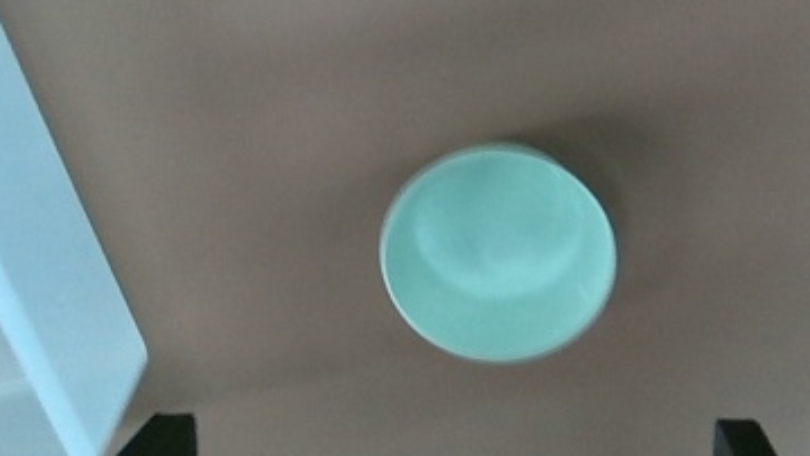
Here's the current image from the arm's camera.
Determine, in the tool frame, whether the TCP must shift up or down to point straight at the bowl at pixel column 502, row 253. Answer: Down.
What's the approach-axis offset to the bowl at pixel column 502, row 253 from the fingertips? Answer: 33.8 cm.
